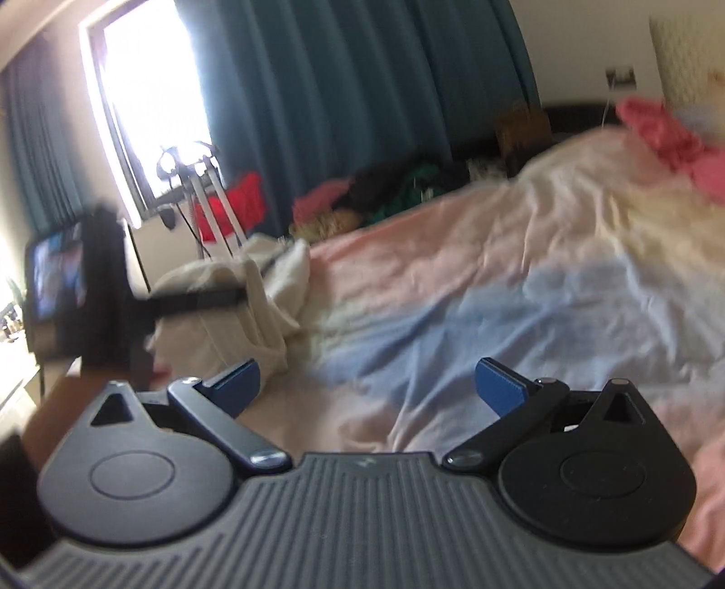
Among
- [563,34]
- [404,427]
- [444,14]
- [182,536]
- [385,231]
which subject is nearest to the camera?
[182,536]

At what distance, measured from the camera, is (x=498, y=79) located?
1.576 meters

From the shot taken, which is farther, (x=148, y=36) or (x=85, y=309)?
(x=148, y=36)

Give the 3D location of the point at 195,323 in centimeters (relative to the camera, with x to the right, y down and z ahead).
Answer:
(-20.2, 4.6, 35.5)

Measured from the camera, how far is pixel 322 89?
1.458 metres

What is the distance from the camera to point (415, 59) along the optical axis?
1455 mm

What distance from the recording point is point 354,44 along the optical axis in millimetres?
1394

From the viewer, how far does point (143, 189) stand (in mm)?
1601

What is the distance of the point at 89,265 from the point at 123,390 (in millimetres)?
147

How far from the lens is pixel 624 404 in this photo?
0.067m

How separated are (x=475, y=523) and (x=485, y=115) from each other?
1.972 meters

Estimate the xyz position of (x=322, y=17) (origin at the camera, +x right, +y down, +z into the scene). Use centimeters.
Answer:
(-23.5, -135.6, 130.7)

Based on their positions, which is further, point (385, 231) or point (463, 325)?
point (385, 231)

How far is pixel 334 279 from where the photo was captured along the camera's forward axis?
54.7 centimetres

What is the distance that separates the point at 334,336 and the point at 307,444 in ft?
0.572

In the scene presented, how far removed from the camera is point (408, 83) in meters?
1.509

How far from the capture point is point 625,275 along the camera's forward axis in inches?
12.90

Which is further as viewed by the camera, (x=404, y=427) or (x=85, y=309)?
(x=404, y=427)

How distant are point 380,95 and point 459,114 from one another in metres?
0.441

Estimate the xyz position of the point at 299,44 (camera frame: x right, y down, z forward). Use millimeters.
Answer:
(-346, -1190, 1338)

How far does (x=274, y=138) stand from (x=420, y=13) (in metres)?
1.064

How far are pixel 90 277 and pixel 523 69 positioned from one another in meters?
2.212

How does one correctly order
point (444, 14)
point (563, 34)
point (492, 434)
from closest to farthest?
point (492, 434)
point (563, 34)
point (444, 14)
